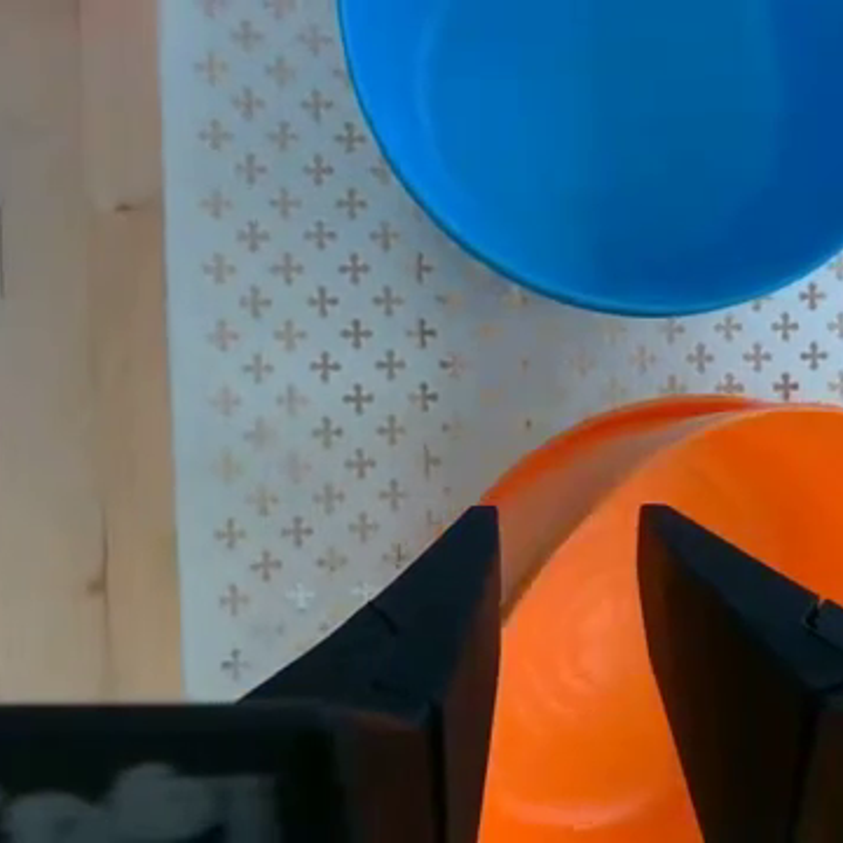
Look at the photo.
quick one: does the blue bowl at (654,148) move right or left to get to the orange bowl at (806,481)? right
To head to the blue bowl at (654,148), should the orange bowl at (806,481) move down or up in the image? up
Suppose the gripper extends 3 cm forward. Do the fingertips end up short of the point level with the orange bowl at (806,481)? Write 1 for yes and 0 for no. 1
